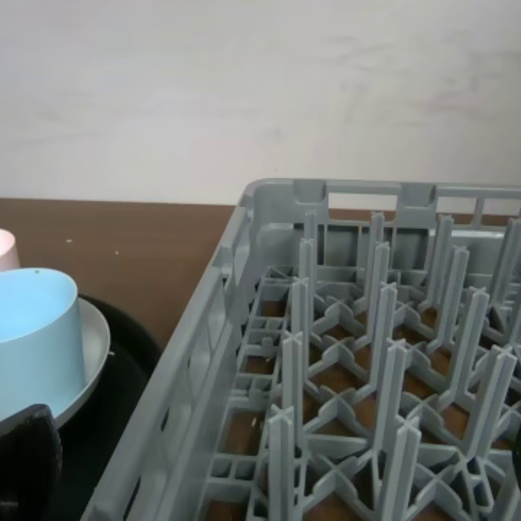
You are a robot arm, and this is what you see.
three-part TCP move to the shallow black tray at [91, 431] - 5 inches left / 6 inches down / 6 inches forward.
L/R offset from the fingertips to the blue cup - 7 inches left.
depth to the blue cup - 12 inches.
